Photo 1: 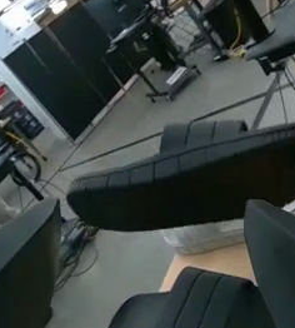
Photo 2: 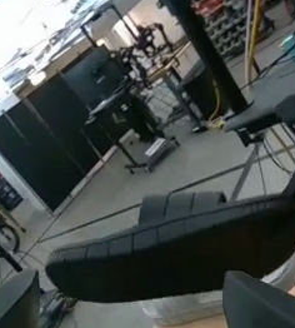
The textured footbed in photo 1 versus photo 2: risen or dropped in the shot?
risen
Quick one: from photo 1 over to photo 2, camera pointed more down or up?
up
